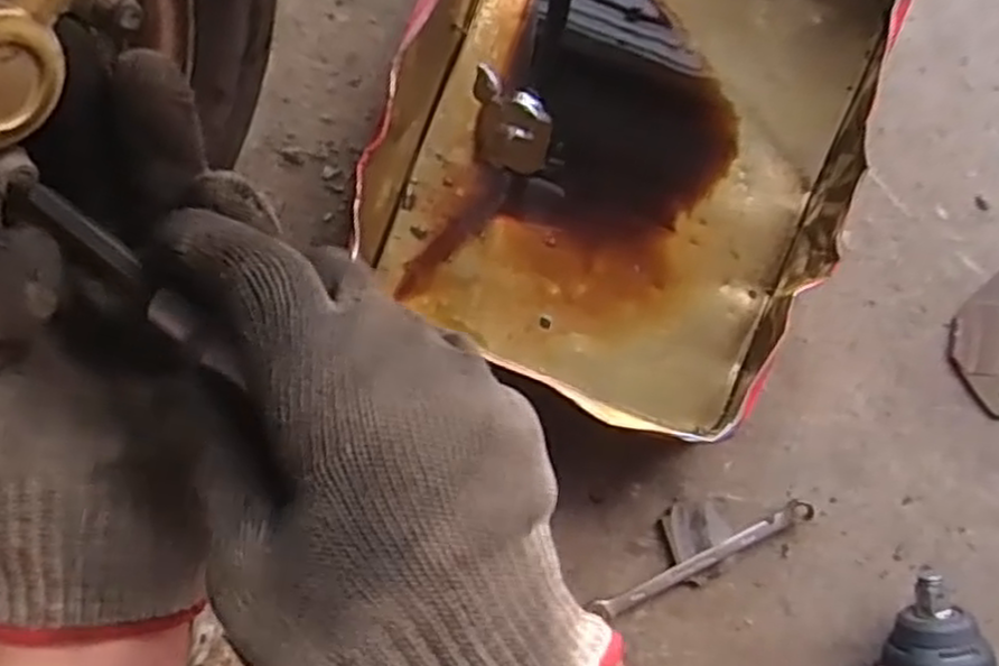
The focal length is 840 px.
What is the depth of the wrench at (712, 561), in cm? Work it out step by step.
Edges: (598, 614), (812, 506)
Physical size across the view ≈ 13.5 cm
Size in the image = √((812 - 598)² + (614 - 506)²) = 240 px
Distance from the camera = focal length · physical size / size in the image = 840 · 13.5 / 240 = 47.2 cm
